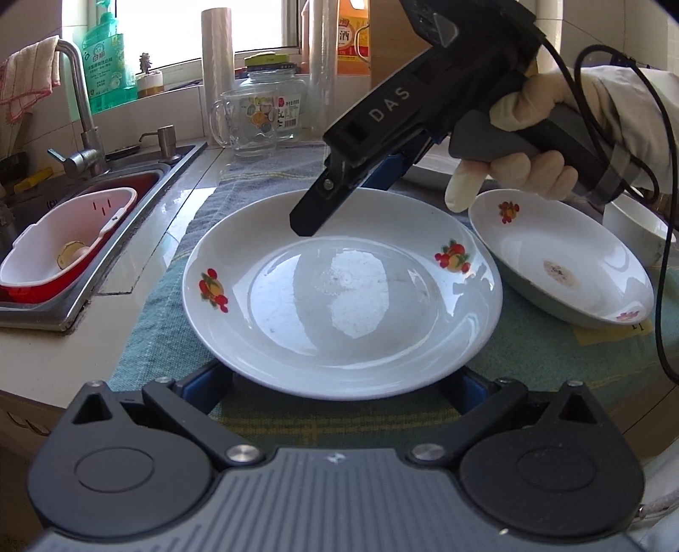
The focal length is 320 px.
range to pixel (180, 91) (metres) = 0.466
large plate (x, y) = (340, 297)
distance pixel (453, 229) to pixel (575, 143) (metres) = 0.103
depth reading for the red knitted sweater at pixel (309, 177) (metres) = not found
